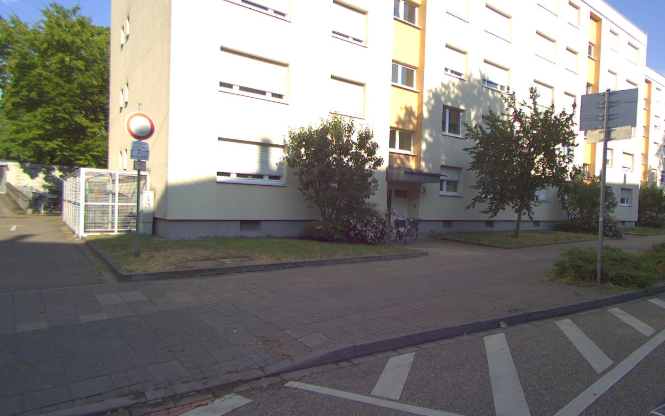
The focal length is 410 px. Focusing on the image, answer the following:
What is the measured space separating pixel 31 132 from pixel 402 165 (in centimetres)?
1770

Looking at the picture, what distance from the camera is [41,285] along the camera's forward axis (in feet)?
20.4

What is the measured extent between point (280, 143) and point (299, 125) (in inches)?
39.1

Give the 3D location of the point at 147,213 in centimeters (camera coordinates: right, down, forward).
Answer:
(-592, 16, 1317)

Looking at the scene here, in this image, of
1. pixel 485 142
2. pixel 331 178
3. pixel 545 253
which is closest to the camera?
pixel 331 178

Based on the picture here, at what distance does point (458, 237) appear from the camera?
56.0ft

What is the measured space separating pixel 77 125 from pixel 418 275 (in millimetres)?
21741

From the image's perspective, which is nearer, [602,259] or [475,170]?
[602,259]

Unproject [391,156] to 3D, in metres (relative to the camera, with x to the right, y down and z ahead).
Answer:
(2.55, -2.15, 17.67)

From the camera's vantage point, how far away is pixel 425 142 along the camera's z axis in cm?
1835

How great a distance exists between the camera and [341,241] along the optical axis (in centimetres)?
1328

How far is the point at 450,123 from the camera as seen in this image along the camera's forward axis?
64.5 feet

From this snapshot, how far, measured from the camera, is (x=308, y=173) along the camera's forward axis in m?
14.6

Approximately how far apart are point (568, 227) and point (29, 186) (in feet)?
137

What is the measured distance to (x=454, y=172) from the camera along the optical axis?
1995 cm

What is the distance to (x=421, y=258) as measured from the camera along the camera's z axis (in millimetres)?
11092

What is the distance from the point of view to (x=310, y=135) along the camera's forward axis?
13.0 metres

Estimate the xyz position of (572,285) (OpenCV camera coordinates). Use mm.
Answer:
(4704, 1462, 7998)

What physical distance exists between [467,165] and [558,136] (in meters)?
5.17

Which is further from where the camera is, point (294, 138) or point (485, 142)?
point (485, 142)

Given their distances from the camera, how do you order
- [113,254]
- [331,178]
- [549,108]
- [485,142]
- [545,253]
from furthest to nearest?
[485,142], [549,108], [545,253], [331,178], [113,254]

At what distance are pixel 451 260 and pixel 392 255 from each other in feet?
5.04

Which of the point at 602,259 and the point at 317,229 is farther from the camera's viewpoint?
the point at 317,229
